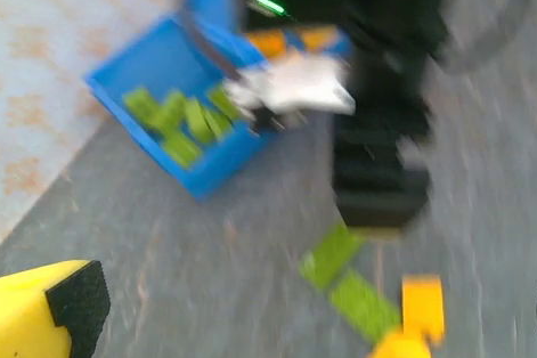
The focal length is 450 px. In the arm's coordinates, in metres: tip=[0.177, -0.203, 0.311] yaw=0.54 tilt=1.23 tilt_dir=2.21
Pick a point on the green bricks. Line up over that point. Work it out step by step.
Green bricks: pixel (346, 279)
Going straight down, the gripper lands: below the picture
Gap right in the picture ≈ -0.071 m
Gap up in the picture ≈ 0.136 m
Picture right, in the arm's axes = (cos(yaw), sin(yaw)) = (cos(0.54), sin(0.54)) = (0.858, 0.514)
Picture up, in the arm's axes = (-sin(yaw), cos(yaw)) = (-0.514, 0.858)
Move = gap right · picture right + gap up · picture up = -0.071 · (0.858, 0.514) + 0.136 · (-0.514, 0.858) = (-0.131, 0.080) m
New position = tip + move = (0.177, -0.203) + (-0.131, 0.080) = (0.046, -0.123) m
Length of the move = √((-0.131)² + 0.080²) = 0.153 m
Lined up before the move (within 0.02 m)? 0.153 ≥ 0.02, so no
